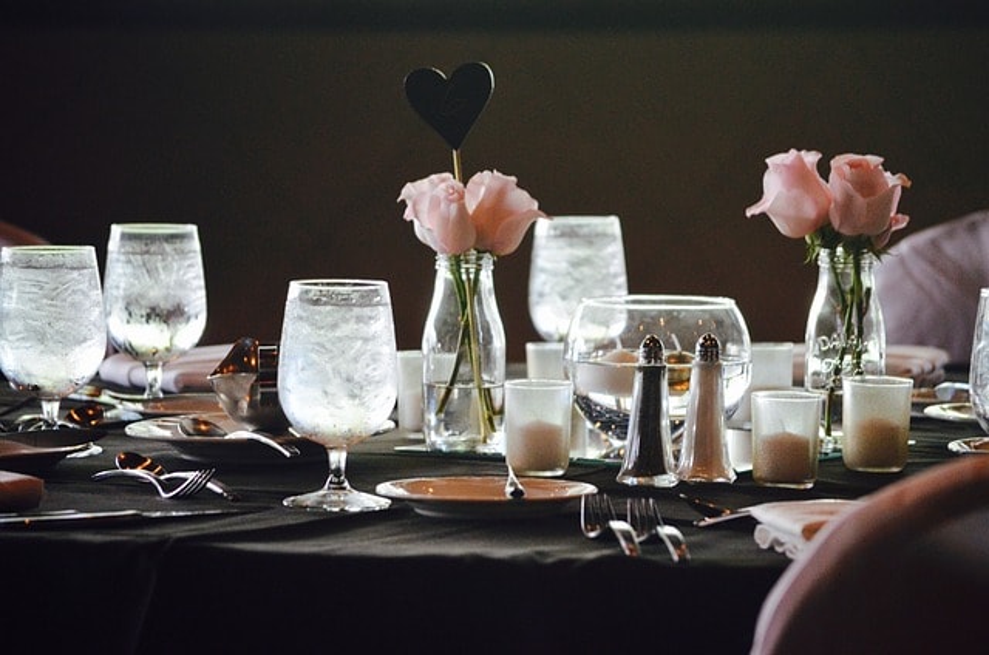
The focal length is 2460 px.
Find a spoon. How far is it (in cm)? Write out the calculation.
Position in the image: (161, 471)
Opposite edges: (116, 456), (238, 496)
Apparent span = √((238 − 116)² + (496 − 456)²) = 128 px
Physical span ≈ 9.9 cm
Distance from the camera = focal length × physical span / apparent span = 2460 × 9.9 / 128 = 190.3 cm
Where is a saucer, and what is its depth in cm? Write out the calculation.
Position in the image: (482, 496)
Opposite edges: (376, 492), (595, 492)
Apparent span = 595 − 376 = 219 px
Physical span ≈ 15.3 cm
Distance from the camera = focal length × physical span / apparent span = 2460 × 15.3 / 219 = 171.9 cm
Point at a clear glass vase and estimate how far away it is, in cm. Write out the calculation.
Position in the image: (842, 329)
Opposite edges: (829, 450), (852, 252)
Apparent span = √((852 − 829)² + (450 − 252)²) = 199 px
Physical span ≈ 17.0 cm
Distance from the camera = focal length × physical span / apparent span = 2460 × 17.0 / 199 = 210.2 cm
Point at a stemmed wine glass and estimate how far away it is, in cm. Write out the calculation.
Position in the image: (337, 376)
Opposite edges: (337, 280), (337, 509)
Apparent span = 509 − 280 = 229 px
Physical span ≈ 16.4 cm
Distance from the camera = focal length × physical span / apparent span = 2460 × 16.4 / 229 = 176.2 cm
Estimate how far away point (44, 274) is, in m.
2.00
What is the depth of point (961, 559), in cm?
138.9
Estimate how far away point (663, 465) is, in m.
1.87
